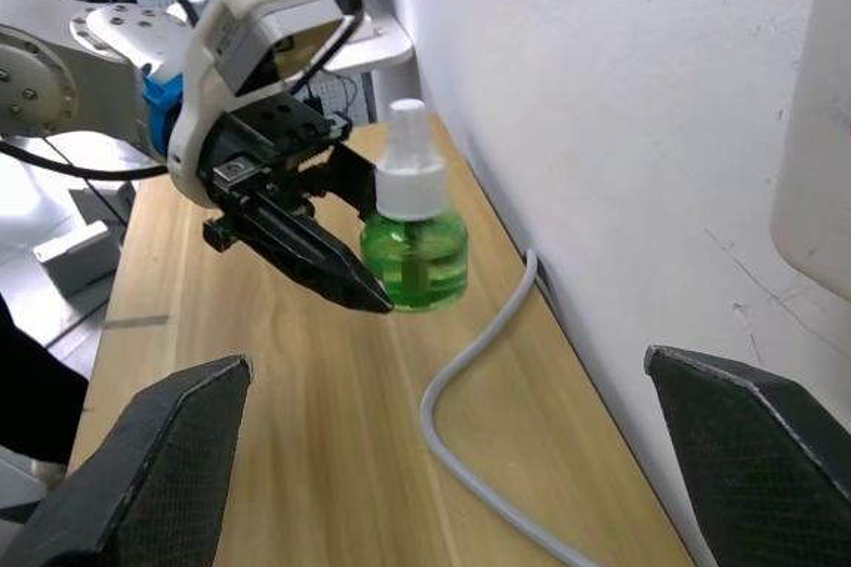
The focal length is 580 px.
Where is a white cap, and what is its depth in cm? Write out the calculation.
Pixel: (410, 169)
Opposite edges: (407, 99), (413, 219)
Size in pixels = sqrt((413 - 407)^2 + (219 - 99)^2) = 120 px
Actual size: about 4.3 cm
Distance = focal length * actual size / size in pixels = 580 * 4.3 / 120 = 20.8 cm
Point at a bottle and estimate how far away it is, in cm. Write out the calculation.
Pixel: (413, 240)
Opposite edges: (366, 221), (448, 194)
Size in pixels = sqrt((448 - 366)^2 + (221 - 194)^2) = 86 px
Actual size: about 3.4 cm
Distance = focal length * actual size / size in pixels = 580 * 3.4 / 86 = 22.9 cm
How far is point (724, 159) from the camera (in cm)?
19.0
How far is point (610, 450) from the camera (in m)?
0.29
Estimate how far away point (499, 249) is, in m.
0.41
